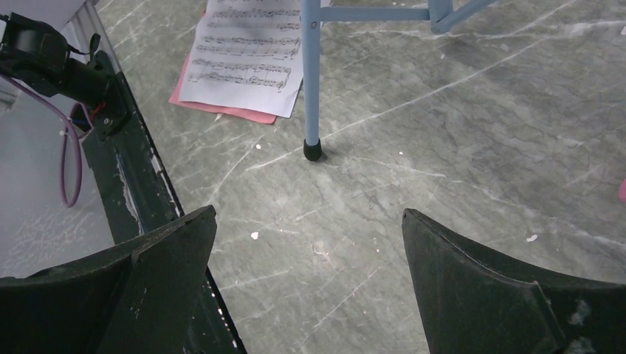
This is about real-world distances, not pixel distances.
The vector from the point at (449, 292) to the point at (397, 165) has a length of 22.6 cm.
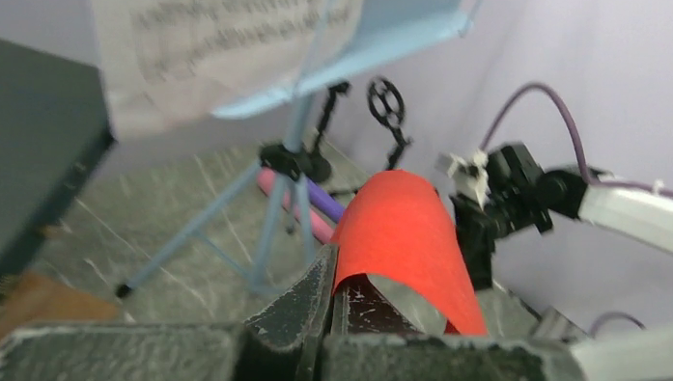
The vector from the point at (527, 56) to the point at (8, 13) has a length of 77.9 cm.
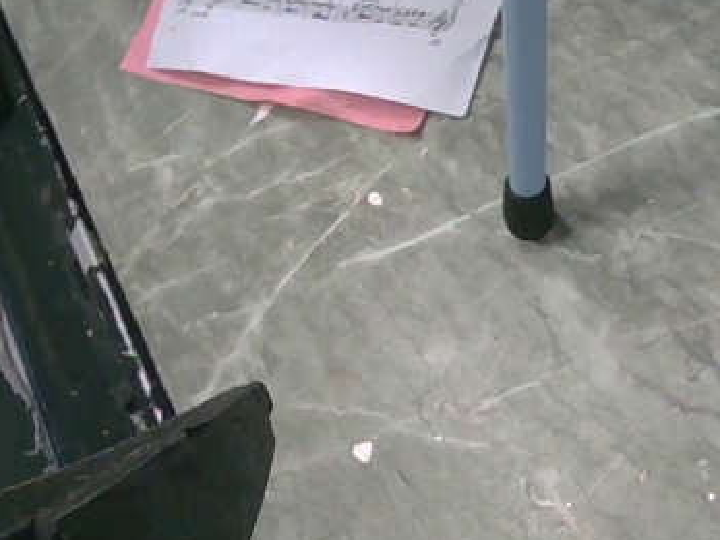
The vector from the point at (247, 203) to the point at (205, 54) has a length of 8.8 cm.
